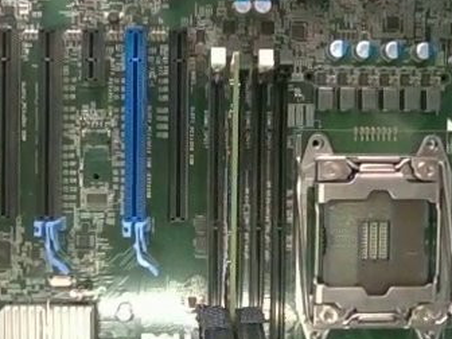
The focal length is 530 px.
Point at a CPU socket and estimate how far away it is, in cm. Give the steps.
Pixel: (377, 267)
Edges: (377, 155), (379, 328)
Apparent span = sqrt((379 - 377)**2 + (328 - 155)**2) = 173 px
Real span ~ 8.3 cm
Depth = focal length * real span / apparent span = 530 * 8.3 / 173 = 25.4 cm
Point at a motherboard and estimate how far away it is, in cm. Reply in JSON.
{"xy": [159, 133], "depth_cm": 25.6}
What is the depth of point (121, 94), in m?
0.256
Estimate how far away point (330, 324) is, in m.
0.254
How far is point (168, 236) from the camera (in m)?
0.257
